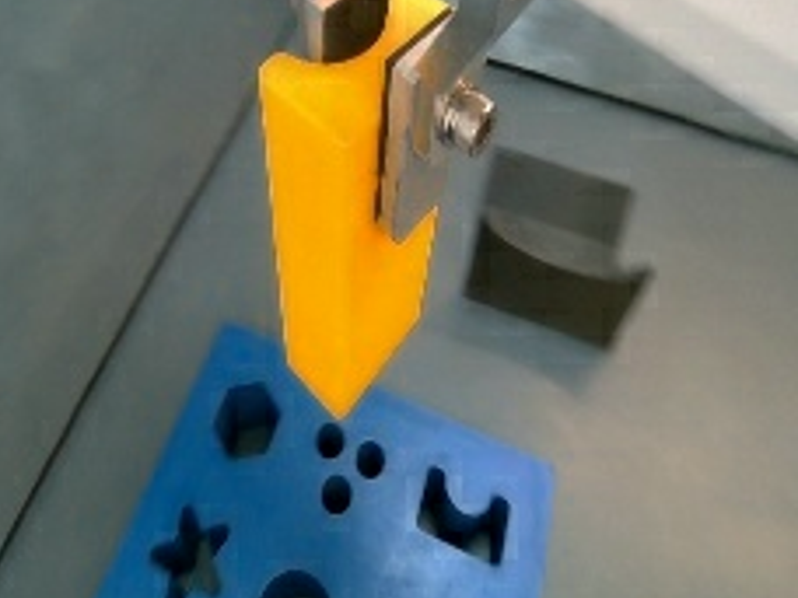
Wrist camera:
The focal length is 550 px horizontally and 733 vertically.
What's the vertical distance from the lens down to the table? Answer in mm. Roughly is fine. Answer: 367
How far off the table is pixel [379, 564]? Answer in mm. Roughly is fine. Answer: 49
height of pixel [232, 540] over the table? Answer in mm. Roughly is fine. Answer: 49
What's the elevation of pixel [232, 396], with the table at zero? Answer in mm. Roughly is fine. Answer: 42
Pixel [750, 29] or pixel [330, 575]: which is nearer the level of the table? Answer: pixel [330, 575]
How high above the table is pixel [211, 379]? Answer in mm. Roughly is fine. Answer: 49
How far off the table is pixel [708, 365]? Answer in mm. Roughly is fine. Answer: 0
